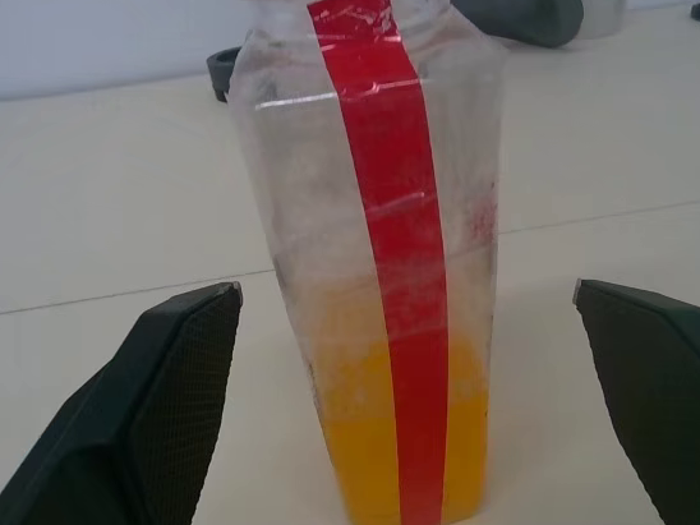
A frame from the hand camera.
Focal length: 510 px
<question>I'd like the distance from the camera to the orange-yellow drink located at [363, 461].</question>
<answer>Roughly 124 mm.</answer>
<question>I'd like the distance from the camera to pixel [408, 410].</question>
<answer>Roughly 113 mm.</answer>
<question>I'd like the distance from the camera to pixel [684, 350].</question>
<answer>Roughly 68 mm.</answer>
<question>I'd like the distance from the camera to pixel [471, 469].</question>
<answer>Roughly 130 mm.</answer>
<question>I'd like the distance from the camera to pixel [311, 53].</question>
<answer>Roughly 81 mm.</answer>
